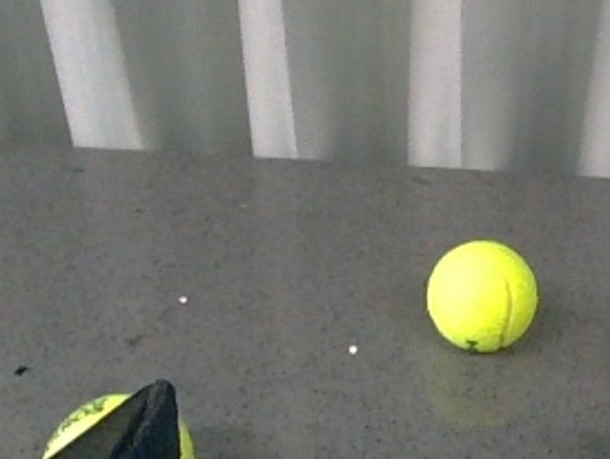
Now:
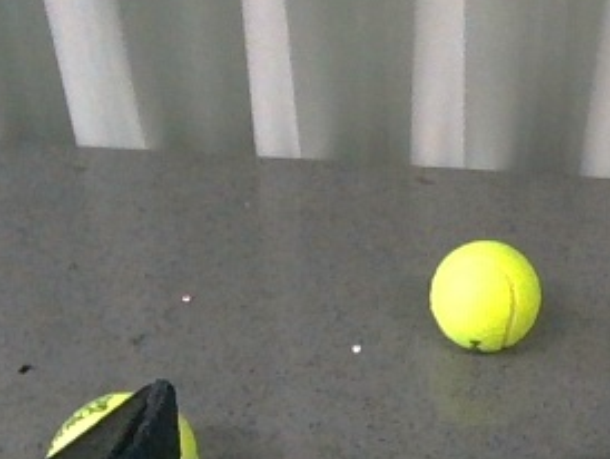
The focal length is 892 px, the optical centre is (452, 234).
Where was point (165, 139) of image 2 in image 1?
[162, 140]
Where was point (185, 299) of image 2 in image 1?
[182, 300]
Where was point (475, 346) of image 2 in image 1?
[471, 346]
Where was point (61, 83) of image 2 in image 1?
[57, 84]
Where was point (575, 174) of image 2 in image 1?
[572, 174]
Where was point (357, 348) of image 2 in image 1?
[353, 349]
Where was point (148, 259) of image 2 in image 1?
[144, 260]
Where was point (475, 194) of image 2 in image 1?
[472, 194]
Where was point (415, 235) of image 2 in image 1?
[412, 235]
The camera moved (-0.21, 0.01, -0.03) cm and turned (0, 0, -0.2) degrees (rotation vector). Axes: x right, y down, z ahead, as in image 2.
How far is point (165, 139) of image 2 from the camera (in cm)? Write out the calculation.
Same point in image 1: (162, 140)
Lens distortion: small
With the camera's turn undone = (162, 140) rotated by (0, 0, 0.2) degrees = (162, 139)
Parallax in x = 162 - 165 = -3 px, too small to triangulate
Estimated depth ≈ 77.7 cm
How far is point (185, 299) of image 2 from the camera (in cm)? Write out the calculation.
Same point in image 1: (182, 300)
Lens distortion: small
With the camera's turn undone = (182, 300) rotated by (0, 0, 0.2) degrees = (182, 299)
Parallax in x = 182 - 185 = -3 px, too small to triangulate
Estimated depth ≈ 58.2 cm
